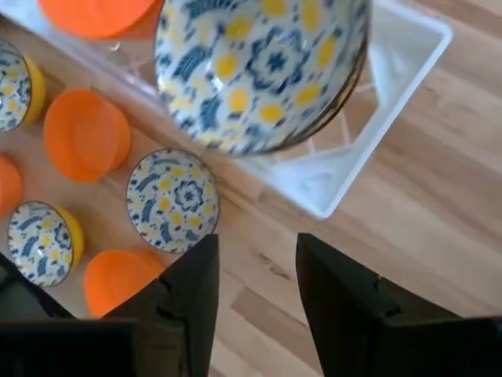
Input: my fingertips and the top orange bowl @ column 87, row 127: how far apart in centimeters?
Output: roughly 43.4 centimeters
